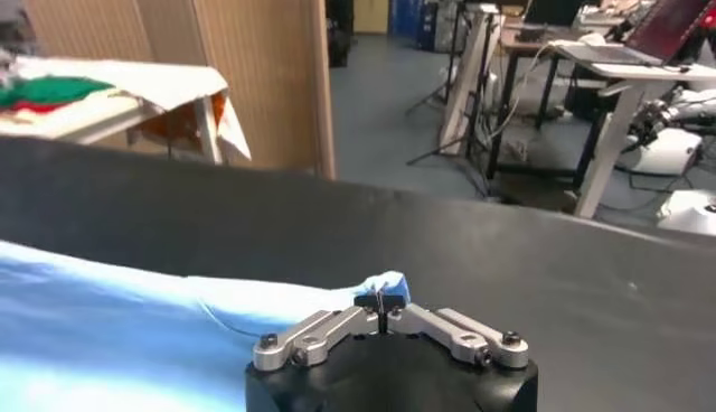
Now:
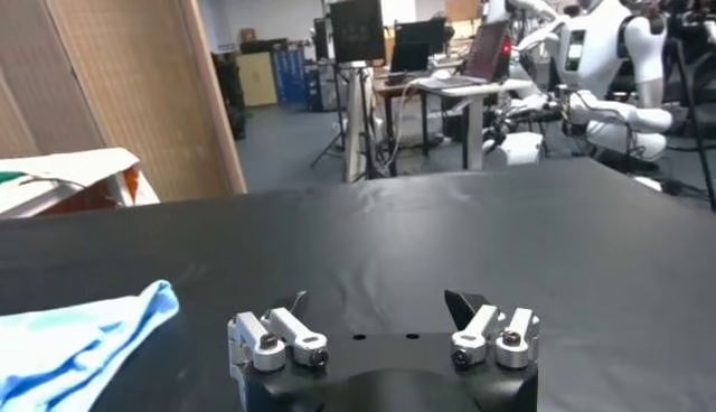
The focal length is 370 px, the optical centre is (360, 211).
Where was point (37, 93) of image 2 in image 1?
out of view
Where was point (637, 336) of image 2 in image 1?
out of view
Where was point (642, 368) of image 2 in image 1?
out of view
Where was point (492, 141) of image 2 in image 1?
[635, 139]
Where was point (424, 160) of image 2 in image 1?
[534, 135]
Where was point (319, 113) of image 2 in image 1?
[428, 53]
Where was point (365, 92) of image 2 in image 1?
[488, 44]
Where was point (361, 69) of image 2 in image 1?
[492, 16]
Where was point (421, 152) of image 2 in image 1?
[533, 124]
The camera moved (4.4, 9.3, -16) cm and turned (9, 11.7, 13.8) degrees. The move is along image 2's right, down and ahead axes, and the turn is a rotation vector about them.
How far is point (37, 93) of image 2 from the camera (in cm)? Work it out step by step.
Same point in image 1: out of view, so can't triangulate
Estimated depth ≈ 174.1 cm
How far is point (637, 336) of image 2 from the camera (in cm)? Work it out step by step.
Same point in image 1: out of view, so can't triangulate
Estimated depth ≈ 28.0 cm
